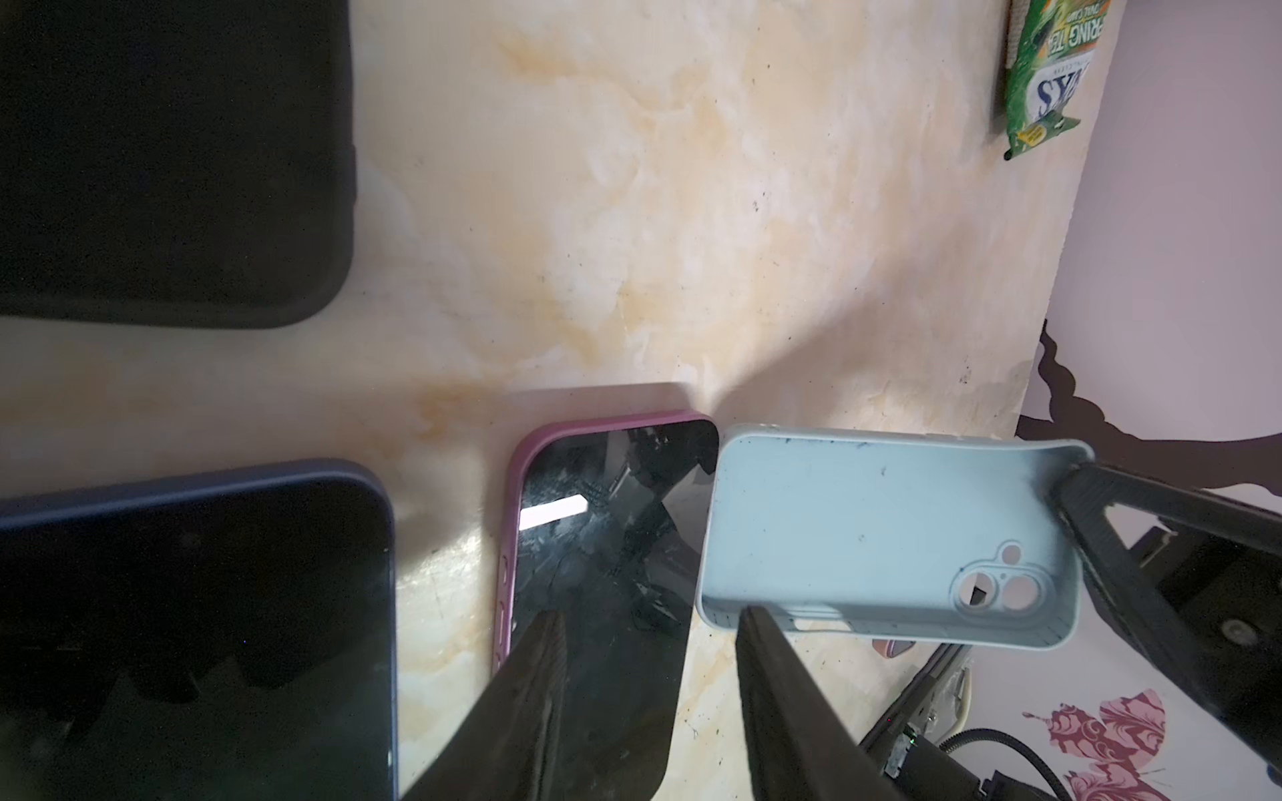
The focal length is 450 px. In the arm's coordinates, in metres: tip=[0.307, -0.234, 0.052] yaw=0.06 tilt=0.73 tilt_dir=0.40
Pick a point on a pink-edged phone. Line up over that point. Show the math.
Pink-edged phone: at (609, 528)
Going straight down, the gripper lands at: (561, 562)
Offset right in the image ≈ 0.015 m
Offset up in the image ≈ 0.004 m
Image right, in the arm's axes = (cos(yaw), sin(yaw)) = (cos(0.06), sin(0.06)) = (0.998, 0.060)
Image up, in the arm's axes = (-sin(yaw), cos(yaw)) = (-0.060, 0.998)
Move = offset right × image right + offset up × image up = 0.015 × (0.998, 0.060) + 0.004 × (-0.060, 0.998) = (0.015, 0.005) m
Goal = tip + move = (0.307, -0.234) + (0.015, 0.005) = (0.322, -0.229) m
Distance to move = √(0.015² + 0.005²) = 0.016 m
Lined up before moving (within 0.02 m)? 0.016 < 0.02, so yes
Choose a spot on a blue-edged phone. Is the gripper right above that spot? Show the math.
Blue-edged phone: at (194, 625)
Going straight down, the gripper lands at: (561, 562)
Offset right in the image ≈ -0.067 m
Offset up in the image ≈ 0.020 m, ignoring height (the point only appears below the landing spot because of the viewpoint)
Image right, in the arm's axes = (cos(yaw), sin(yaw)) = (cos(0.06), sin(0.06)) = (0.998, 0.060)
Image up, in the arm's axes = (-sin(yaw), cos(yaw)) = (-0.060, 0.998)
Move = offset right × image right + offset up × image up = -0.067 × (0.998, 0.060) + 0.020 × (-0.060, 0.998) = (-0.068, 0.016) m
Goal = tip + move = (0.307, -0.234) + (-0.068, 0.016) = (0.239, -0.218) m
Distance to move = √((-0.068)² + 0.016²) = 0.070 m
Lined up (within 0.02 m)? 0.070 ≥ 0.02, so no
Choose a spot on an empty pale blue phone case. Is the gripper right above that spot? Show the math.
Empty pale blue phone case: at (882, 528)
Going straight down, the gripper lands at: (561, 562)
Offset right in the image ≈ 0.128 m
Offset up in the image ≈ -0.026 m, ignoring height (the point only appears above the landing spot because of the viewpoint)
Image right, in the arm's axes = (cos(yaw), sin(yaw)) = (cos(0.06), sin(0.06)) = (0.998, 0.060)
Image up, in the arm's axes = (-sin(yaw), cos(yaw)) = (-0.060, 0.998)
Move = offset right × image right + offset up × image up = 0.128 × (0.998, 0.060) + (-0.026) × (-0.060, 0.998) = (0.129, -0.018) m
Goal = tip + move = (0.307, -0.234) + (0.129, -0.018) = (0.436, -0.252) m
Distance to move = √(0.129² + (-0.018)²) = 0.130 m
Lined up (within 0.02 m)? 0.130 ≥ 0.02, so no
